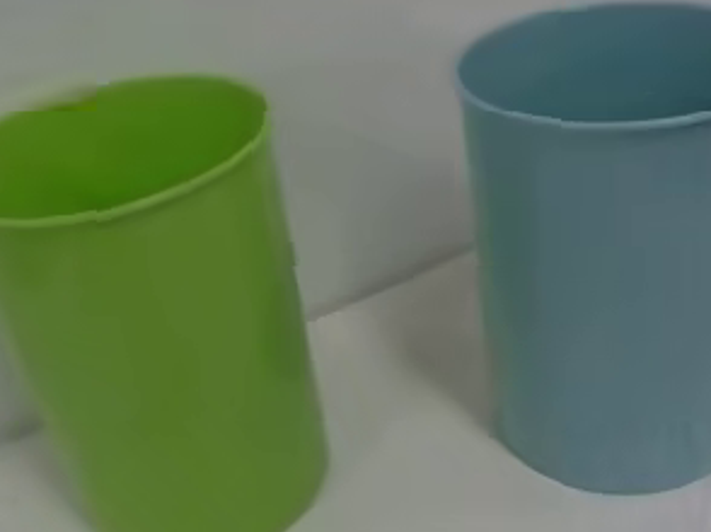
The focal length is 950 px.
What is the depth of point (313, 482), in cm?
54.9
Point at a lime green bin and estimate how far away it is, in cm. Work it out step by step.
Location: (151, 327)
Opposite edges: (13, 351), (298, 298)
Size in the image = √((298 - 13)² + (351 - 298)²) = 290 px
Physical size ≈ 14.5 cm
Depth = focal length · physical size / size in the image = 950 · 14.5 / 290 = 47.5 cm
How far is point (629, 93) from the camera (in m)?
0.539
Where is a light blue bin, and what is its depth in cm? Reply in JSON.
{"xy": [622, 257], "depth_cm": 43.7}
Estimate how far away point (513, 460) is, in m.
0.555
